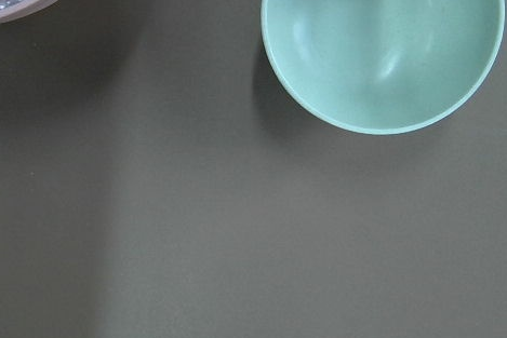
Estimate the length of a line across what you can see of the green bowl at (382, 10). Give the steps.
Actual size: about 13.7 cm
Edges: (262, 12), (504, 12)
Apparent size = 504 - 262 = 242 px
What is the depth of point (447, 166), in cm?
33.7
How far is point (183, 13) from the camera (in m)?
0.337
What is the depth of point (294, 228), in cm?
34.1
